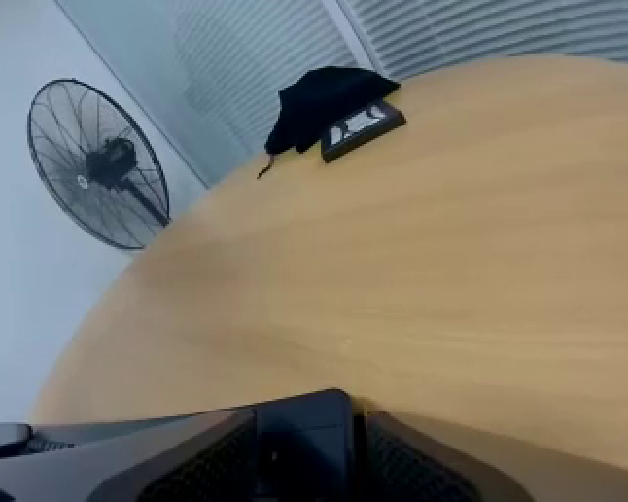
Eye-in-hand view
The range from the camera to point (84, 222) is 1126 millimeters.
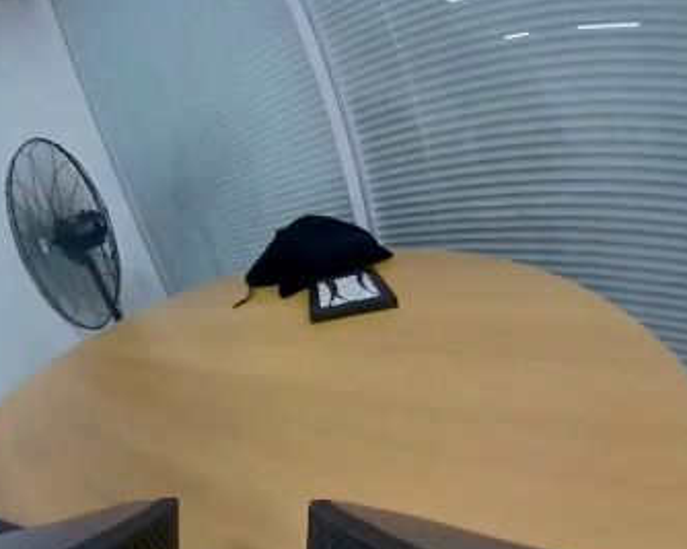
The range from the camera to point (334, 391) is 256 millimeters.
